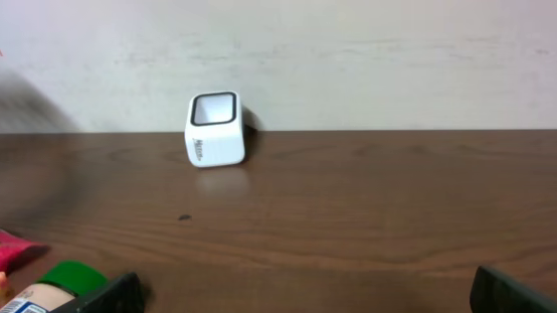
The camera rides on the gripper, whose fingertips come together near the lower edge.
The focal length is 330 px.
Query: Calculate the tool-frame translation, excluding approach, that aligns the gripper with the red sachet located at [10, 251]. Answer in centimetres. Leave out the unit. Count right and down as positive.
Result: [-31.1, 14.1]
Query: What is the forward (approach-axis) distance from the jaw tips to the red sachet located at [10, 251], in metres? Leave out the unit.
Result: 0.207
